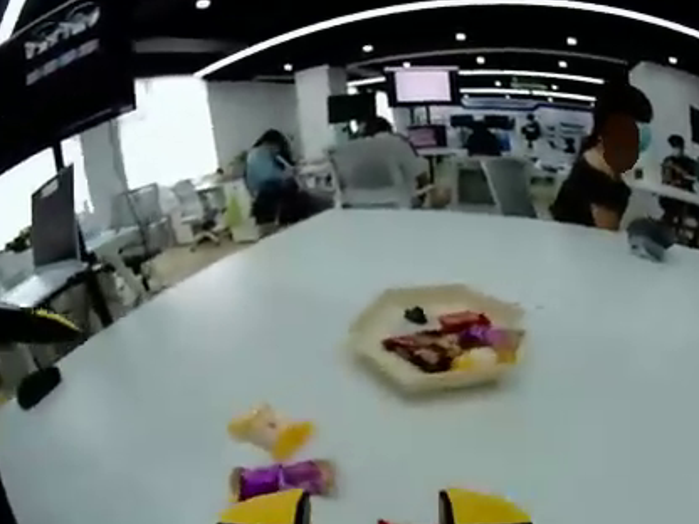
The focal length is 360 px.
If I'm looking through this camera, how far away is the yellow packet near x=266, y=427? Roughly 28.1 cm.
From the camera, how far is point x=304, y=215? Around 271.2 cm.
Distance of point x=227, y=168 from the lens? Roughly 420.4 cm.
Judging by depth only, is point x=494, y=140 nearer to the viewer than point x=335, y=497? No
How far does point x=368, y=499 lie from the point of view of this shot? Depth: 21.8 cm.
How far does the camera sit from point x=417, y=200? The depth is 199.5 cm.
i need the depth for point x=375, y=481 Approximately 23.5 cm.
